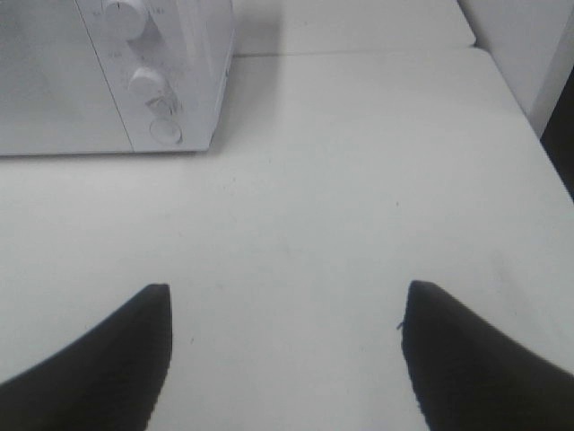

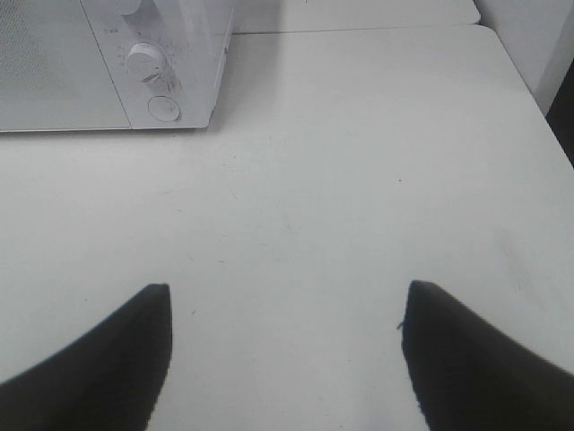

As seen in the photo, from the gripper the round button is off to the left.
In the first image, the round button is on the left.
